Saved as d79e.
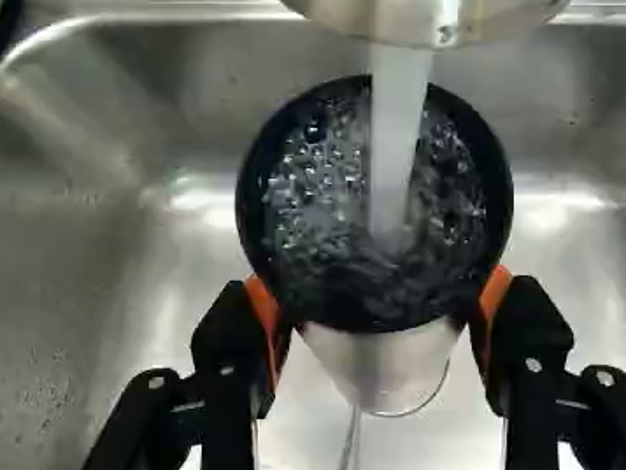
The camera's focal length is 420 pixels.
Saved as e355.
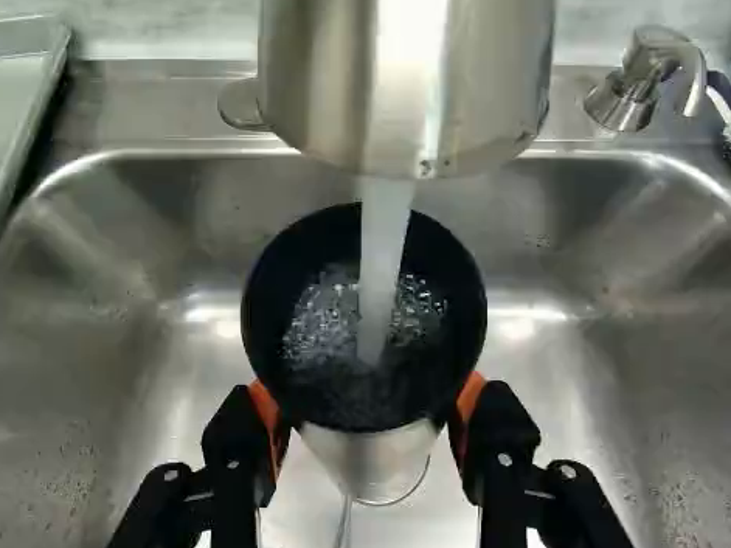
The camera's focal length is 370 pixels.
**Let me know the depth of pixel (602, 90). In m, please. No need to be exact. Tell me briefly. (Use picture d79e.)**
Measured from the camera, pixel (602, 90) is 0.29 metres away.

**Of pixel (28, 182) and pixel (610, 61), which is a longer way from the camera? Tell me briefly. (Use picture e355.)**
Of pixel (28, 182) and pixel (610, 61), the more distant from the viewpoint is pixel (610, 61).

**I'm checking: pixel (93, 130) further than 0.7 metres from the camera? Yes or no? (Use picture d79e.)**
No

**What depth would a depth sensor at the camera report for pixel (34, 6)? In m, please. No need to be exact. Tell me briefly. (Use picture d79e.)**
Pixel (34, 6) is at a depth of 0.30 metres.

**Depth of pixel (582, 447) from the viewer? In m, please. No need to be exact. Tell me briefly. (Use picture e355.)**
From the lens, pixel (582, 447) is about 0.37 metres away.

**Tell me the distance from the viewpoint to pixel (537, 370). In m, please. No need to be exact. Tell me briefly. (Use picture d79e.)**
Looking through the camera, pixel (537, 370) is about 0.12 metres away.

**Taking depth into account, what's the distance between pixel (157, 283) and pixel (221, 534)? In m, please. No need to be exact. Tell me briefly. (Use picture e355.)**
From pixel (157, 283) to pixel (221, 534) it is 0.35 metres.

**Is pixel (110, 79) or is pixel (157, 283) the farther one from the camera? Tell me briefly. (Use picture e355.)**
Of pixel (110, 79) and pixel (157, 283), the camera is farther from pixel (157, 283).

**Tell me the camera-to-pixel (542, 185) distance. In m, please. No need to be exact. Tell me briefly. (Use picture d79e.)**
The distance between the lens and pixel (542, 185) is 0.42 metres.

